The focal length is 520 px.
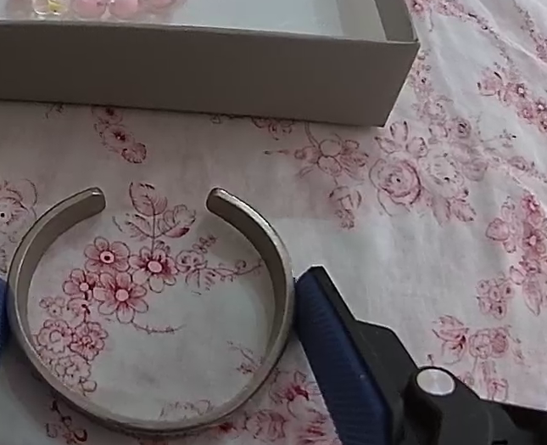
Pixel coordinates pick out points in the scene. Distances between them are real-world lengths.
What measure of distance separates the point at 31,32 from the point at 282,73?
69 mm

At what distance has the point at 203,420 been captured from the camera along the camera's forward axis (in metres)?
0.109

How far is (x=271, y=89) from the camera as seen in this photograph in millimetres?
145

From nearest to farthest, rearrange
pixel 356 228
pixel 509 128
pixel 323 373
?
pixel 323 373
pixel 356 228
pixel 509 128

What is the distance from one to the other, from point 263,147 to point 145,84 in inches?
1.53

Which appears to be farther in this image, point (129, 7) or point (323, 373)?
point (129, 7)

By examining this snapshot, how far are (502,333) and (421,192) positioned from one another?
49mm

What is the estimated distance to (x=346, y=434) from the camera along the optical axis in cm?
8.7

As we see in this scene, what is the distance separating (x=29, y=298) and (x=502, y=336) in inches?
4.96

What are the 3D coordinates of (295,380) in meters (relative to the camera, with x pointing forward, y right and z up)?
(0.121, 0.006, -0.037)

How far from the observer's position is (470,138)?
0.171 metres

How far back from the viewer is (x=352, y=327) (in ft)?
0.310

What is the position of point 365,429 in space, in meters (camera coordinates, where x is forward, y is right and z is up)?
(0.078, 0.016, -0.033)

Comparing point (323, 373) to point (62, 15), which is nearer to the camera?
point (323, 373)

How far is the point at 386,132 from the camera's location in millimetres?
165

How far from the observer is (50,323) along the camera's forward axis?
115mm

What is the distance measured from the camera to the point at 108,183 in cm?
13.8

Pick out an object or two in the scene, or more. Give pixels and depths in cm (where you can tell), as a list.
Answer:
- grey tray [27,61]: 12.8 cm
- open silver cuff bangle [154,417]
